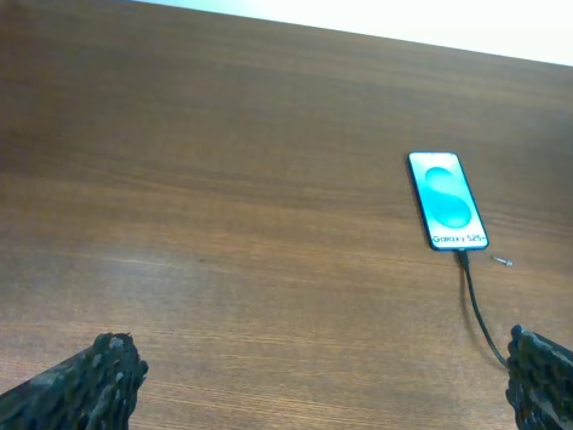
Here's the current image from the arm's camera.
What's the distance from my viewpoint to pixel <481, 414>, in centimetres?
36.1 centimetres
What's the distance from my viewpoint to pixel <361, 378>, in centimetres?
37.9 centimetres
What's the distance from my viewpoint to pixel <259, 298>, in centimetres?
42.3 centimetres
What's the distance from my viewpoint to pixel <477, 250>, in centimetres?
46.3 centimetres
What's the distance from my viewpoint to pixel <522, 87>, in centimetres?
65.6 centimetres
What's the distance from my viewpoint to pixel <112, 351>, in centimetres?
8.9 centimetres
